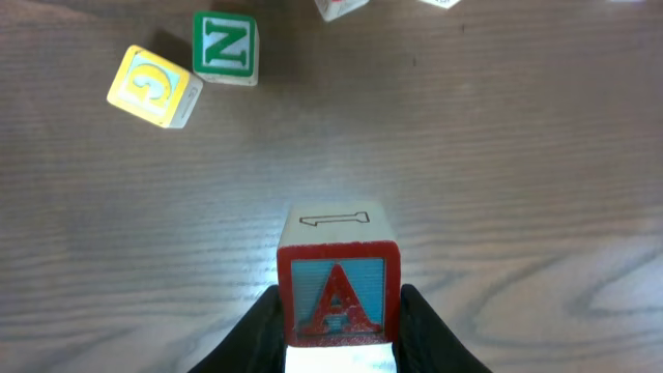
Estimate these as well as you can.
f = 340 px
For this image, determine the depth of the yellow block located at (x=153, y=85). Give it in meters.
0.161
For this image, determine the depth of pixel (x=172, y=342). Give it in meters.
0.215
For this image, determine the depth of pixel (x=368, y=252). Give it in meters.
0.079
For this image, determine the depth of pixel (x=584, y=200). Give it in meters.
0.245
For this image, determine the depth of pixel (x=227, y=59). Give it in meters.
0.164
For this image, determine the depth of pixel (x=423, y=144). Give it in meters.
0.219
